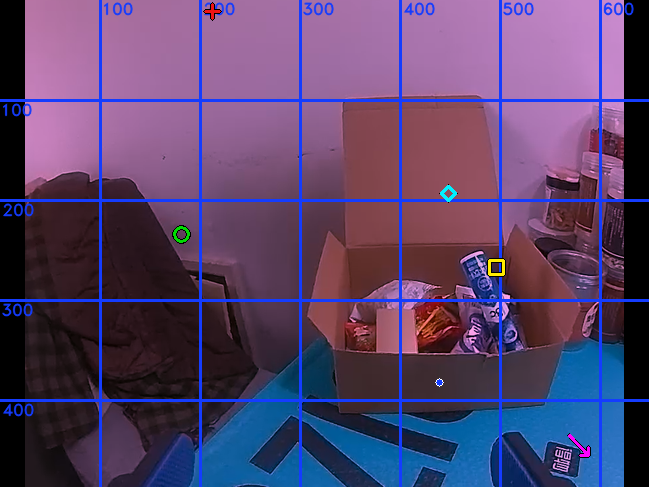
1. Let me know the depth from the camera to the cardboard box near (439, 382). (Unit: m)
0.355 meters.
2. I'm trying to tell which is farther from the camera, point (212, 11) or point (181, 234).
Point (181, 234).
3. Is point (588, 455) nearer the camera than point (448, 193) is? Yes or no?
Yes.
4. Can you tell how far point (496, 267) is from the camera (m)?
0.548 meters.
